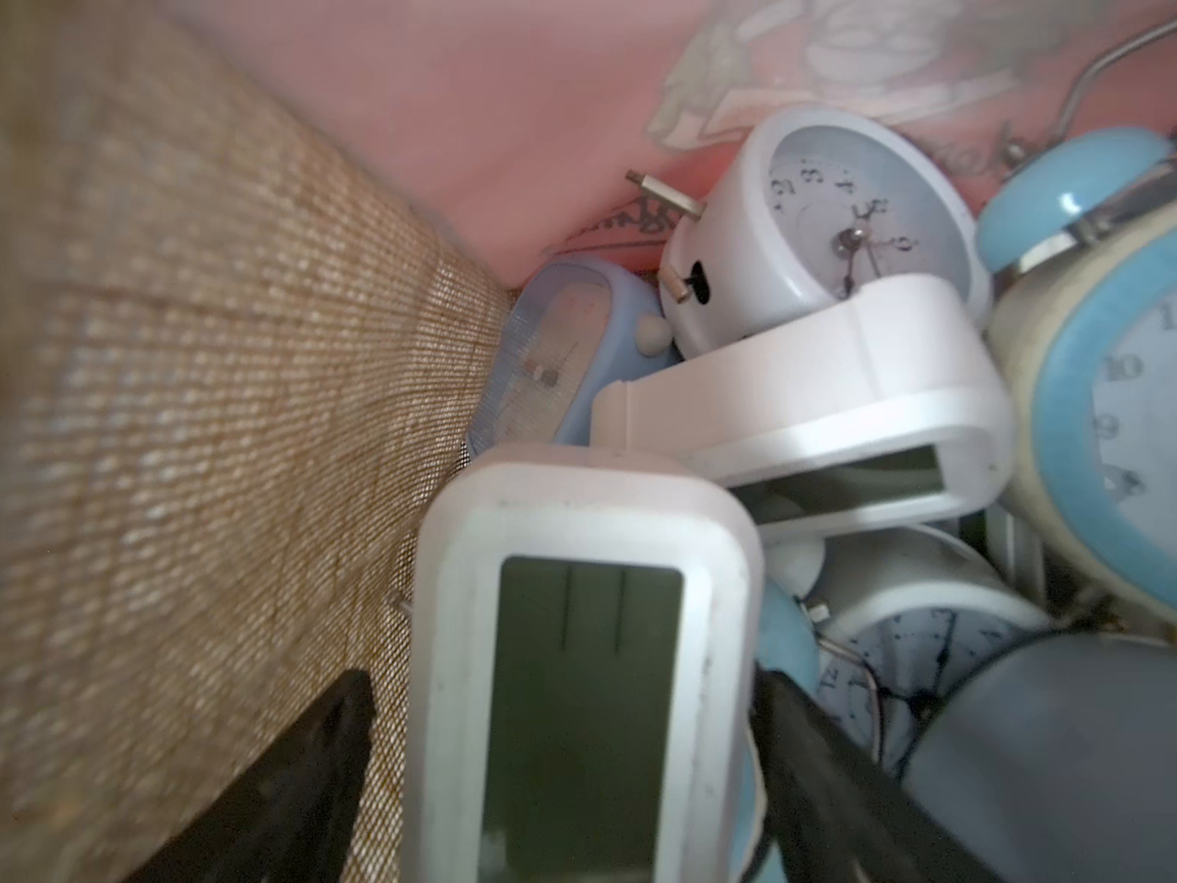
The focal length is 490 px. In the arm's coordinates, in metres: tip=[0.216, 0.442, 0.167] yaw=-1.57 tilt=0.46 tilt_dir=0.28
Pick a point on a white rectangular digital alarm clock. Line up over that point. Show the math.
White rectangular digital alarm clock: pixel (589, 650)
Spot straight below the gripper: (564, 705)
Error right in the image ≈ 0.007 m
Error up in the image ≈ 0.020 m
Image right, in the arm's axes = (cos(yaw), sin(yaw)) = (cos(-1.57), sin(-1.57)) = (0.001, -1.000)
Image up, in the arm's axes = (-sin(yaw), cos(yaw)) = (1.000, 0.001)
Move = error right * image right + error up * image up = 0.007 * (0.001, -1.000) + 0.020 * (1.000, 0.001) = (0.020, -0.007) m
Target = tip + move = (0.216, 0.442) + (0.020, -0.007) = (0.236, 0.435) m
Distance to move = sqrt(0.020^2 + (-0.007)^2) = 0.021 m
Lined up already (within 0.02 m)? 0.021 >= 0.02, so no
